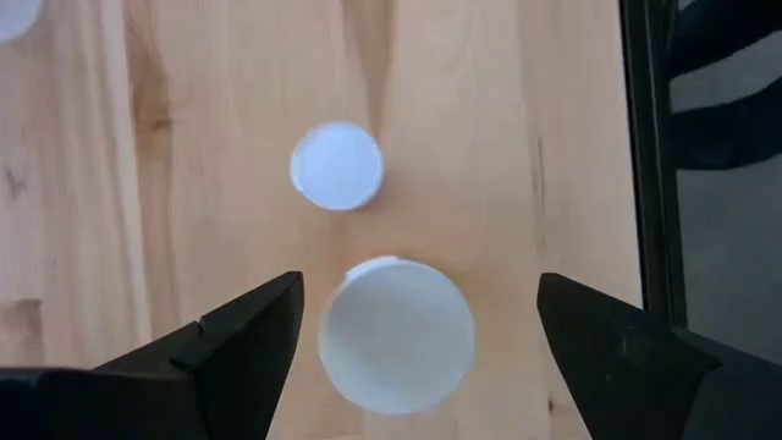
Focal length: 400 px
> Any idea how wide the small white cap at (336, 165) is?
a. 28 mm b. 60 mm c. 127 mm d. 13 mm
a. 28 mm
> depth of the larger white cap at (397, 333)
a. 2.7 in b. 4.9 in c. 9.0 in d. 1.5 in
b. 4.9 in
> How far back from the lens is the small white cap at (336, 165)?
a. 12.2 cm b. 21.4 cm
a. 12.2 cm
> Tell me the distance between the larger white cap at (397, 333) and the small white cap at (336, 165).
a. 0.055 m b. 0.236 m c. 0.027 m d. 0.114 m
a. 0.055 m
